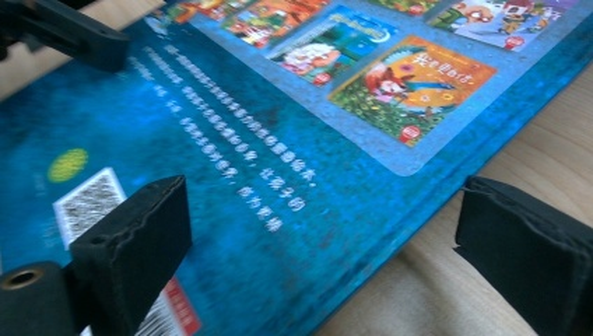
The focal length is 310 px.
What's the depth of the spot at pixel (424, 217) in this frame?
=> 10.1 cm
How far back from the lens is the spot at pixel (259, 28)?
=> 19.8 cm
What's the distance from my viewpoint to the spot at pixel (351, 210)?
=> 10.8 cm
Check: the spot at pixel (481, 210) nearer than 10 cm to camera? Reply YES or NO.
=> YES
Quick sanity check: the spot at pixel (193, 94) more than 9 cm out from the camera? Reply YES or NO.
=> YES
